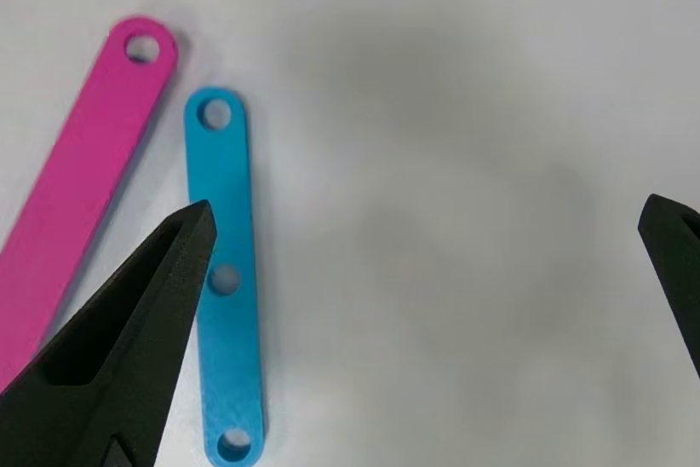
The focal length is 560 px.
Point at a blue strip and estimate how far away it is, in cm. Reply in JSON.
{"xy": [216, 149], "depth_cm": 16.8}
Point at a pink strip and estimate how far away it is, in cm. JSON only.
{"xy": [12, 315], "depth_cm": 15.2}
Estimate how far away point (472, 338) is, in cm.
18.9
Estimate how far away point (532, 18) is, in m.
0.194
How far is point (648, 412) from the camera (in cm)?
19.9
